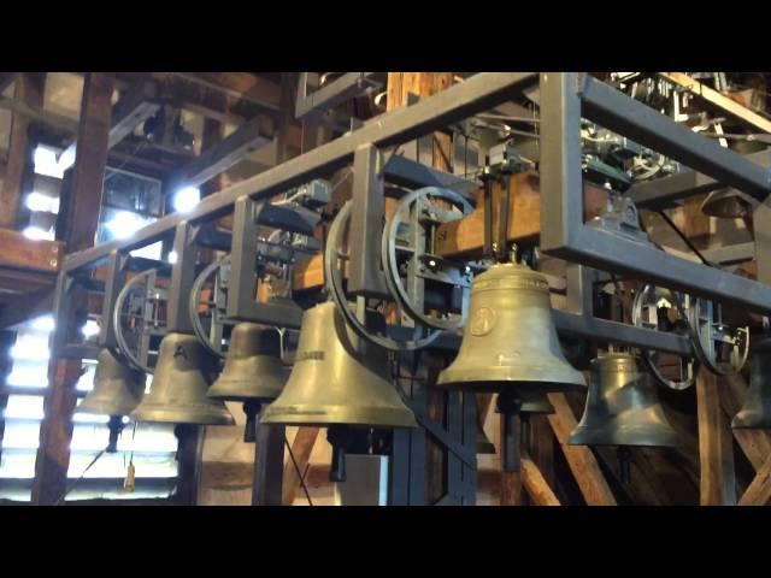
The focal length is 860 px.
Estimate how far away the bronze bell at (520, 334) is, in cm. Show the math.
Opposite edges: (437, 380), (586, 380)
Real size ~ 29.7 cm
Apparent size = 586 - 437 = 149 px
Distance = focal length * real size / apparent size = 860 * 29.7 / 149 = 171.4 cm
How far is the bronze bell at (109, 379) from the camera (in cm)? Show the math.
Opposite edges: (108, 348), (82, 412)
Real size ~ 25.4 cm
Apparent size = sqrt((108 - 82)**2 + (412 - 348)**2) = 69 px
Distance = focal length * real size / apparent size = 860 * 25.4 / 69 = 316.6 cm
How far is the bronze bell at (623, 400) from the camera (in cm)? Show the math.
Opposite edges: (570, 434), (677, 434)
Real size ~ 33.1 cm
Apparent size = 677 - 570 = 107 px
Distance = focal length * real size / apparent size = 860 * 33.1 / 107 = 266.0 cm
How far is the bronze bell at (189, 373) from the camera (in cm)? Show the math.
Opposite edges: (131, 416), (232, 416)
Real size ~ 31.6 cm
Apparent size = 232 - 131 = 101 px
Distance = focal length * real size / apparent size = 860 * 31.6 / 101 = 269.1 cm
